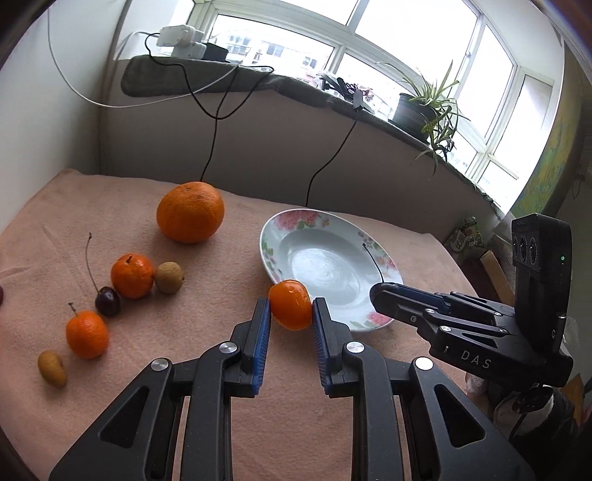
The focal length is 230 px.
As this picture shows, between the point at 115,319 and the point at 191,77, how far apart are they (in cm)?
39.7

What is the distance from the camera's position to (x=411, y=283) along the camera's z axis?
1.039 feet

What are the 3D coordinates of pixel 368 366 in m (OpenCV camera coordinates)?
(0.026, 0.041, 0.067)

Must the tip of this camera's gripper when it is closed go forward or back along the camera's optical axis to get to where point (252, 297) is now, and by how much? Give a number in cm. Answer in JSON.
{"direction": "forward", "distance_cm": 7.8}

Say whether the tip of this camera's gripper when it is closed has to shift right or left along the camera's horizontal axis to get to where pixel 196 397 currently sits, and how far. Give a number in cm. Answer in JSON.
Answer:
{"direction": "left", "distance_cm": 2.8}

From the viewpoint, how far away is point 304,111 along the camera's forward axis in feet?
1.276

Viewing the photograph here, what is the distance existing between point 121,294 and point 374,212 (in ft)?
1.987

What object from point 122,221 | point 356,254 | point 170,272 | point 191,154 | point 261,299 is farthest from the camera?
point 191,154

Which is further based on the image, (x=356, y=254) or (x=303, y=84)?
(x=303, y=84)

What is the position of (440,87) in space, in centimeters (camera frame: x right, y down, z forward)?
(43.4, -46.2, 43.1)

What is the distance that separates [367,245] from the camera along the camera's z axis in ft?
0.988

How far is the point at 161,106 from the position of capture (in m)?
0.317

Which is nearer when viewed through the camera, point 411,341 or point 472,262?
point 411,341

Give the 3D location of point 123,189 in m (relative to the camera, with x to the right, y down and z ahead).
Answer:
(-0.236, -0.079, 0.249)

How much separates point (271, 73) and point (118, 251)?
389 mm

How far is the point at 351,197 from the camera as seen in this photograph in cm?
54.8

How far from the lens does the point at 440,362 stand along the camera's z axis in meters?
0.206

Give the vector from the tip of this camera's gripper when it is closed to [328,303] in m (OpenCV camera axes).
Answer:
(0.038, 0.024, 0.097)

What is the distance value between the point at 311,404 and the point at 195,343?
102 mm

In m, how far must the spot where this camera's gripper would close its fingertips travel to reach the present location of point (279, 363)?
0.070

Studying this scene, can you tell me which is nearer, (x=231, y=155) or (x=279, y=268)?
(x=279, y=268)

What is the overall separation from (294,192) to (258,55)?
3.054 ft

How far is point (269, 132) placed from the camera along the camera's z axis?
1.317ft

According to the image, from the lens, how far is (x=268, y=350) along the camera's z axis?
0.172m

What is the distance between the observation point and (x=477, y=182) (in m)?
1.526

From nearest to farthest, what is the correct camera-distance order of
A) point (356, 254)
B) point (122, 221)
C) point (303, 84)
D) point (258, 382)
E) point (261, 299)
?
1. point (258, 382)
2. point (261, 299)
3. point (122, 221)
4. point (356, 254)
5. point (303, 84)

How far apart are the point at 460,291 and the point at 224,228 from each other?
1.451ft
